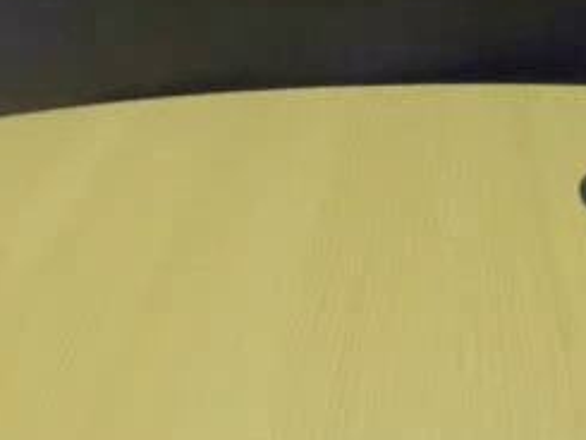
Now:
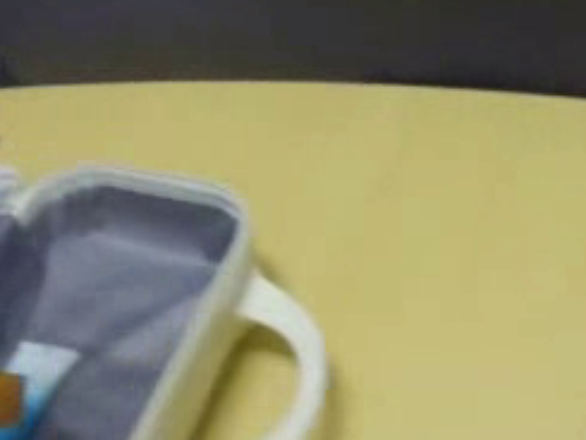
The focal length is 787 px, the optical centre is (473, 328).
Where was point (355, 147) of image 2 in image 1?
[73, 174]
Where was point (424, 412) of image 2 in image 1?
out of view
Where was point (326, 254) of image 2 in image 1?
[8, 311]
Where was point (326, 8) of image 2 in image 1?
[58, 18]
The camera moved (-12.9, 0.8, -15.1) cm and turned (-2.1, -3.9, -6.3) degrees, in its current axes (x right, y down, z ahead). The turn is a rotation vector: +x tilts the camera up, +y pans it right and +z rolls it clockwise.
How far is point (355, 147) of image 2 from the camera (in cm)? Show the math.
Same point in image 1: (73, 174)
Lens distortion: too large to triangulate
Depth by eye ~ 65.8 cm
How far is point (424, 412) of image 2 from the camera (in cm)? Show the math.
Same point in image 1: out of view, so can't triangulate
Depth by eye ~ 46.5 cm
